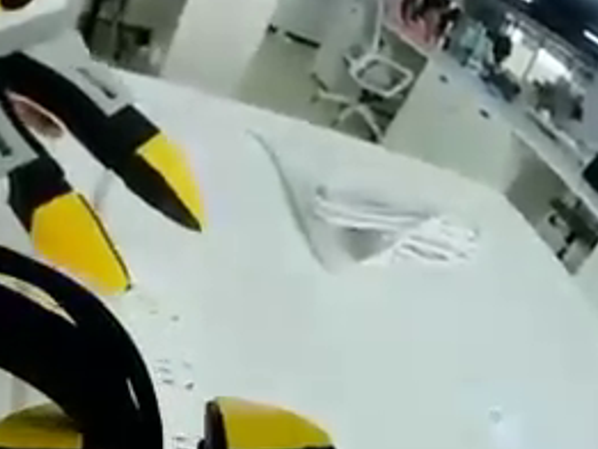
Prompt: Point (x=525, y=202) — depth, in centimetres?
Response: Approximately 286.7 cm.

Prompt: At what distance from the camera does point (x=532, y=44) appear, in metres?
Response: Approximately 4.688 m.

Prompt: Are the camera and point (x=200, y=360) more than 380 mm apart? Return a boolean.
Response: False

